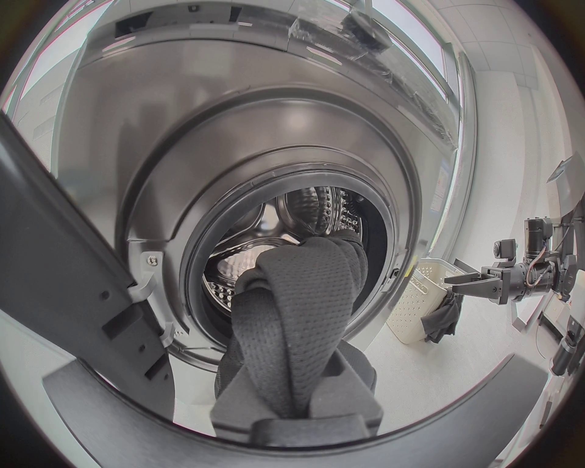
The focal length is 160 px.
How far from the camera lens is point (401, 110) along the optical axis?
0.449ft

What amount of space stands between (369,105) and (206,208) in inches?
7.47

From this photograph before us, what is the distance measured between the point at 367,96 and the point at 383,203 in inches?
5.11

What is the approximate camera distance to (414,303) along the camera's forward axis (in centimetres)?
54.4

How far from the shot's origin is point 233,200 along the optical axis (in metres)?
0.13

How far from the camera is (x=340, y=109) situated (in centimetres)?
12.5

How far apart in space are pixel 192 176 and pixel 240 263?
0.40 meters

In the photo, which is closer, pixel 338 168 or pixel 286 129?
pixel 286 129

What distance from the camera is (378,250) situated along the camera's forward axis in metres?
0.26

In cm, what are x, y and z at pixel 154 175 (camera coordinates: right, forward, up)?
(-10.8, 9.5, 4.6)

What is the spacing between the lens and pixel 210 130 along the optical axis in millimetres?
99

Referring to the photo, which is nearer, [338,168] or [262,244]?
[338,168]

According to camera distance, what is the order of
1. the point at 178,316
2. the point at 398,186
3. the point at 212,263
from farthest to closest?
1. the point at 212,263
2. the point at 398,186
3. the point at 178,316

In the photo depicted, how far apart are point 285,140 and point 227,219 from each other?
8.5cm

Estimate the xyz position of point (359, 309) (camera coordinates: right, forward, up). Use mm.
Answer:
(136, 285, -152)

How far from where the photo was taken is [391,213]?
0.21 m

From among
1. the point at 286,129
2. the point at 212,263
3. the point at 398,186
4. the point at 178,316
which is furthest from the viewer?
the point at 212,263

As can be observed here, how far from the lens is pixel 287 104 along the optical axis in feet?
0.36

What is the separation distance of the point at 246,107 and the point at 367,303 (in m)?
0.35

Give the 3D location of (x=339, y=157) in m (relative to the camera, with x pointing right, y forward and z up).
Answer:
(0.048, 0.150, 0.078)

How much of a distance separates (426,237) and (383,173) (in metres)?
0.22

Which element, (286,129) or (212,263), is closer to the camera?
(286,129)

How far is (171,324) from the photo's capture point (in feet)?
0.49
